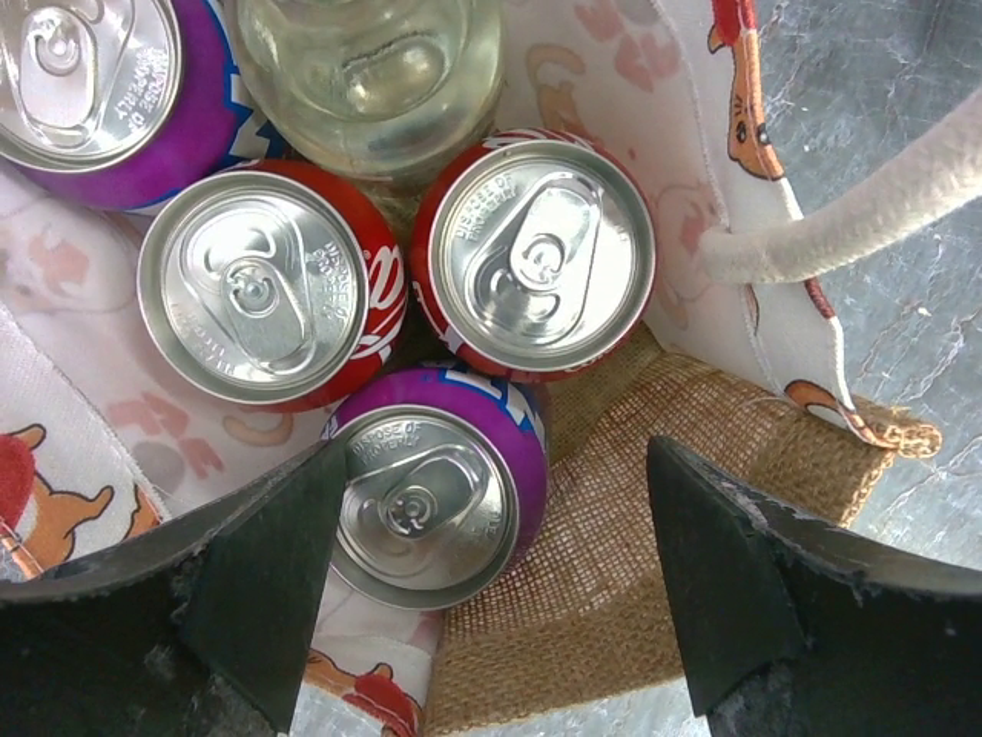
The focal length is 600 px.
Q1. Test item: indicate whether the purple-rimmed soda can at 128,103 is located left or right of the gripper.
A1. left

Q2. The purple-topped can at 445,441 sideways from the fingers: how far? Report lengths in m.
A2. left 0.011

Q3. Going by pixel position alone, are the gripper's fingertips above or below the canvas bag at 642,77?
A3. below

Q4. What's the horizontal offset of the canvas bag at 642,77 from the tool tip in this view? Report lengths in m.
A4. right 0.034

